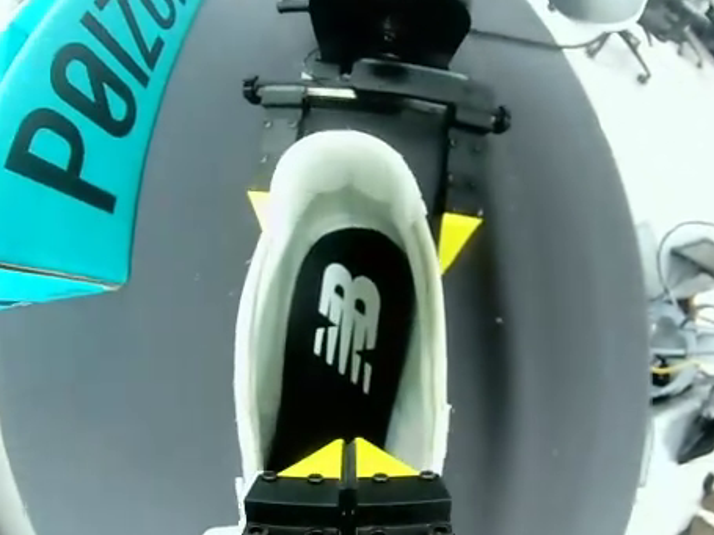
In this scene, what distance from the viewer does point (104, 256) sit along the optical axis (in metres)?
0.183

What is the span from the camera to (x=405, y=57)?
14.9cm

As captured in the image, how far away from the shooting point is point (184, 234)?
214 mm

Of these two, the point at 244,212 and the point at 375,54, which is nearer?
the point at 375,54

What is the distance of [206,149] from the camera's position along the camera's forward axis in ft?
0.742

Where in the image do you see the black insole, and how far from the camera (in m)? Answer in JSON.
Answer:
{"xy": [344, 325], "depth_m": 0.158}

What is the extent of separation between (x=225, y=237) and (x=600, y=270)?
26.8cm

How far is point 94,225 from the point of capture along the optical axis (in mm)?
173

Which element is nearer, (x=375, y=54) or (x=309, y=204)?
(x=309, y=204)

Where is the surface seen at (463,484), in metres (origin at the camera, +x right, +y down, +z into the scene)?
(0.071, 0.138, 0.174)

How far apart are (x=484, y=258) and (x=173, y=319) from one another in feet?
0.694

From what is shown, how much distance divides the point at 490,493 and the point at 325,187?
211 mm

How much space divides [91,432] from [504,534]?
344mm

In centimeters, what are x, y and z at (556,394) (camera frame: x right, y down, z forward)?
(13.5, 8.0, 18.2)

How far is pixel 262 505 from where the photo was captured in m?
0.065

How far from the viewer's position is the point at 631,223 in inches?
8.00

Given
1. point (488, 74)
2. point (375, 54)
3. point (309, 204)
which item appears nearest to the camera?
point (309, 204)

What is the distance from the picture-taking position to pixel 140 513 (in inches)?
6.84
